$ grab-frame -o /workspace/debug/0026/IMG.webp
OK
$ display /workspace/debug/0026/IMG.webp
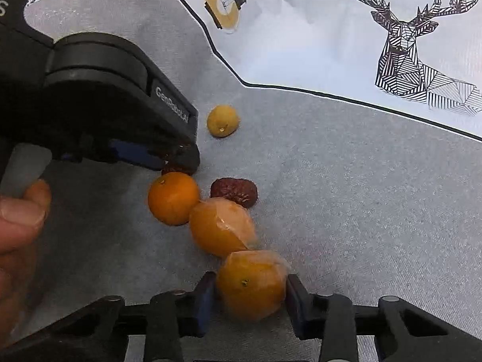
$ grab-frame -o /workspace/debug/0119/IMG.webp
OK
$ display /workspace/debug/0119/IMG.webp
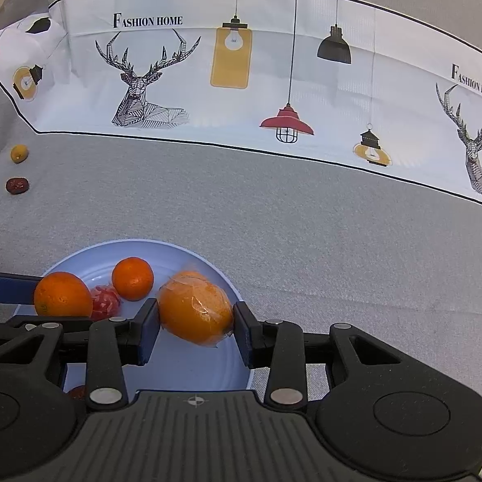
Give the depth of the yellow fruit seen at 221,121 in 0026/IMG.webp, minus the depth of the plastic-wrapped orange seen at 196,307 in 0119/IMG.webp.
0.115 meters
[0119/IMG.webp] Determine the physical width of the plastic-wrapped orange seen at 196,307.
0.038 meters
